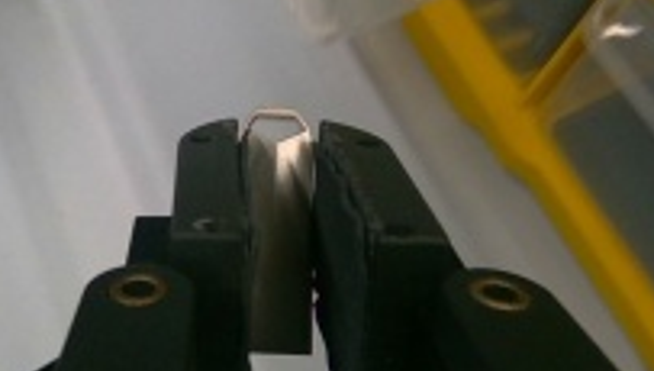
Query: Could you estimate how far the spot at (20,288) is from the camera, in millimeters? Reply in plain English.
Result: Maybe 249 mm.
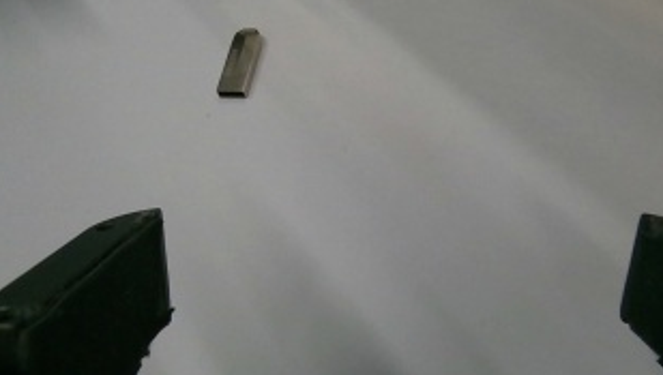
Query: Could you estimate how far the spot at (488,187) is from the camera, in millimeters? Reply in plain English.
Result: Maybe 165 mm.
